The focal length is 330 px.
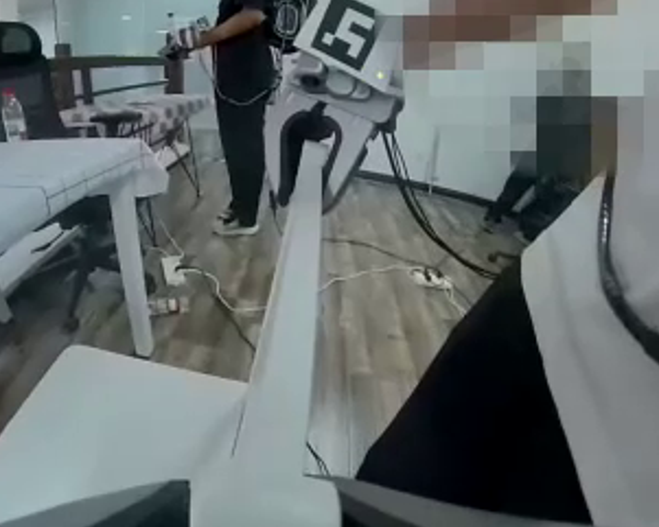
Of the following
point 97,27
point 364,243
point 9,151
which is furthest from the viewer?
point 97,27

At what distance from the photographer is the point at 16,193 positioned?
0.385 m

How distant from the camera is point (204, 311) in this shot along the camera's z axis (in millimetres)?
1340

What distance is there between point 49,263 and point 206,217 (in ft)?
3.567

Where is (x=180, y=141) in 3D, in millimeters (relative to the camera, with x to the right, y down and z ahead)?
(-1546, -1405, 3348)

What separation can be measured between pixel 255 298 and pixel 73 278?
91.7 centimetres

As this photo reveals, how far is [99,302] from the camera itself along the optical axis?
121.3 centimetres

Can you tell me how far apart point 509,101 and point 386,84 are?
378.6cm

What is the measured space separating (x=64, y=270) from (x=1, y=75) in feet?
3.159

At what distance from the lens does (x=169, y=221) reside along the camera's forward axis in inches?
77.78

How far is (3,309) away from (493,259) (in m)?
3.056

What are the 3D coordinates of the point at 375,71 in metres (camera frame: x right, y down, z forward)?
(0.043, -0.159, 0.271)

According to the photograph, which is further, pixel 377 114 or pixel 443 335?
pixel 443 335

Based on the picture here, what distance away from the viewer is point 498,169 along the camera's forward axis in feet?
11.768

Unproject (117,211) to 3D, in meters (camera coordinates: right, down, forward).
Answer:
(-0.556, -0.163, 0.774)

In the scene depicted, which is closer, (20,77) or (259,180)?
(20,77)

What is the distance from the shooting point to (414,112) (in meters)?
3.275

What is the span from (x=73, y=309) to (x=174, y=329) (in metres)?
0.438

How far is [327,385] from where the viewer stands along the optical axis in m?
1.169

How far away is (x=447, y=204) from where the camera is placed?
11.561 feet

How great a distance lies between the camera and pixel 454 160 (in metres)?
3.510

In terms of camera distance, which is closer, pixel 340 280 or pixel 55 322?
pixel 55 322

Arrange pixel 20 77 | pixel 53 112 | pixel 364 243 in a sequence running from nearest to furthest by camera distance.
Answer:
pixel 20 77
pixel 53 112
pixel 364 243
